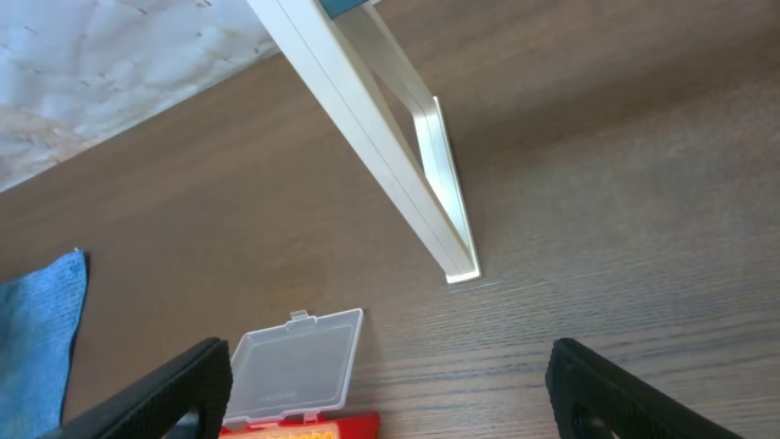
Quick one: depth of the stand at (402, 159)?
(A) 20cm
(B) 41cm

(A) 20cm

